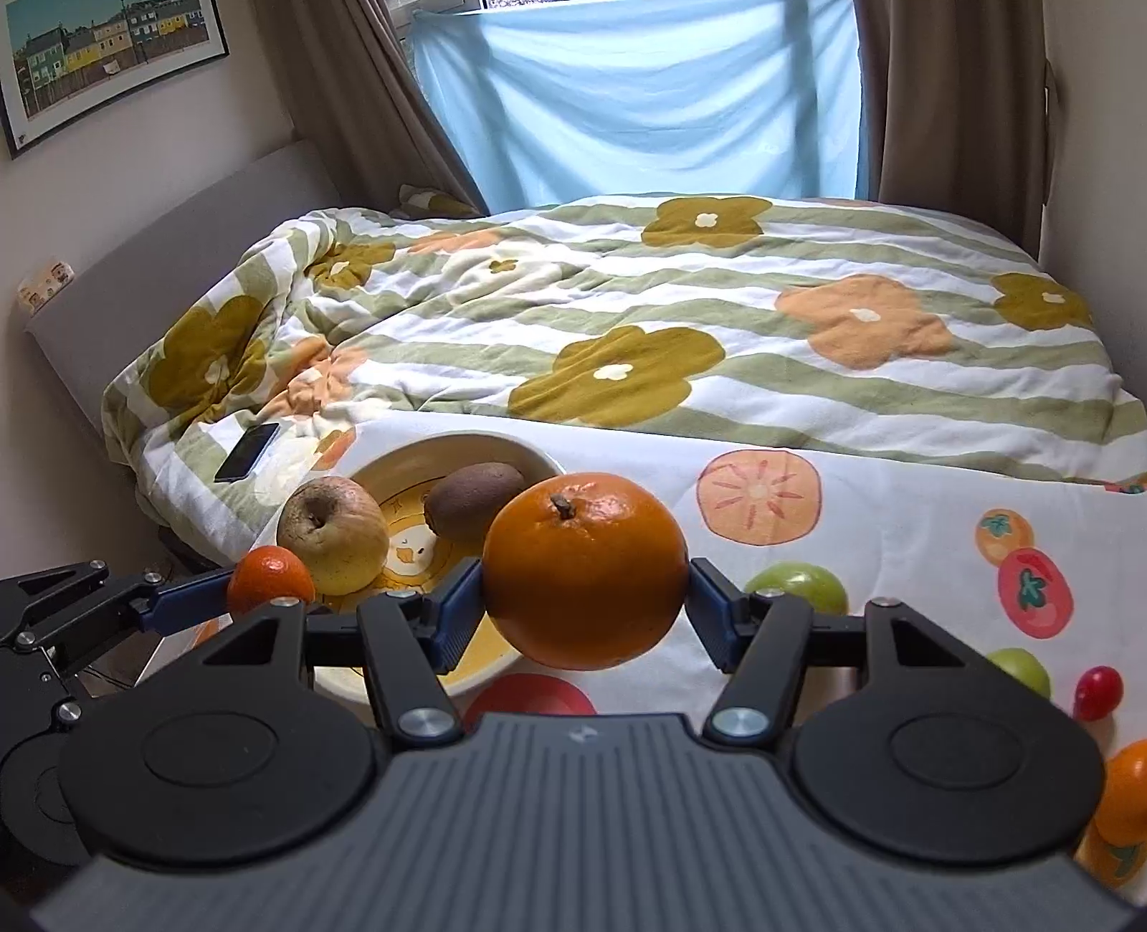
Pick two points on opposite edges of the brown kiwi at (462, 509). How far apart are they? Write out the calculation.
Real size ≈ 5.8 cm
Endpoints: (442, 537), (499, 462)
Apparent size = √((499 - 442)² + (537 - 462)²) = 94 px
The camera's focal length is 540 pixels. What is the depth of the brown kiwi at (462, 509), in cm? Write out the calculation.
Depth = focal length · real size / apparent size = 540 · 5.8 / 94 = 33.3 cm
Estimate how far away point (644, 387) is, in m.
0.694
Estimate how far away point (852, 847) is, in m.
0.035
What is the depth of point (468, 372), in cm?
83.4
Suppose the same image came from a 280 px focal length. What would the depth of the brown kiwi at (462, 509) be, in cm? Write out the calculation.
Depth = focal length · real size / apparent size = 280 · 5.8 / 94 = 17.3 cm
